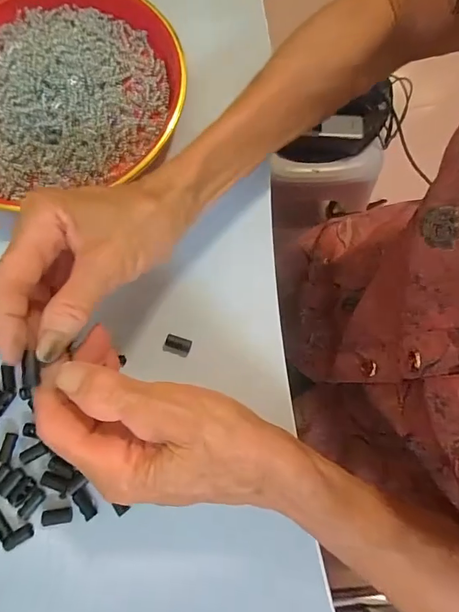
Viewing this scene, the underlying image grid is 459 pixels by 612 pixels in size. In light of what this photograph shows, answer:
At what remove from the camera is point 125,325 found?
29.2 cm

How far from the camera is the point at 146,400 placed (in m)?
0.183

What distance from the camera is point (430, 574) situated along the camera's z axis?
23.7 cm

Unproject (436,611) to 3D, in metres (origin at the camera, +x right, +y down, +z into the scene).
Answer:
(0.103, 0.155, 0.240)

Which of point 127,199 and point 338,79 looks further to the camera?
point 338,79

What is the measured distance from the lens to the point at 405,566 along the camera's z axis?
0.768ft

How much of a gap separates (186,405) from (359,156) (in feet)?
2.396

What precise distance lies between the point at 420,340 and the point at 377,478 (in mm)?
164

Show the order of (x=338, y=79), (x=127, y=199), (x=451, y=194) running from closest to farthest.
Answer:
(x=127, y=199) < (x=451, y=194) < (x=338, y=79)

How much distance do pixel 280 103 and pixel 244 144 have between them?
0.037 meters

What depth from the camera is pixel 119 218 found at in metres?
0.203

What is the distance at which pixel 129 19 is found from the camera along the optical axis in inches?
13.24

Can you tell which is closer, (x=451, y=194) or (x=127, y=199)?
(x=127, y=199)

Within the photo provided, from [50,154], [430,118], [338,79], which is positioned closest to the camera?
[338,79]

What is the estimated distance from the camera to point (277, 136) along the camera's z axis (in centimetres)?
27.3

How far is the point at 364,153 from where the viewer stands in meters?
0.786

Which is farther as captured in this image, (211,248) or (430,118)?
(430,118)

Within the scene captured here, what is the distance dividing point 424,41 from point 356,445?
0.329 metres

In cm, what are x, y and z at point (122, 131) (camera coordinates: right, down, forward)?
(-9.0, -14.5, 31.9)

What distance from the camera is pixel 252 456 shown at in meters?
0.192

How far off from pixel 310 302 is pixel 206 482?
0.298m

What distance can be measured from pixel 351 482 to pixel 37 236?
210 millimetres

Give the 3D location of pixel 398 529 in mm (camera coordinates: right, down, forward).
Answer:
(86, 116, 240)
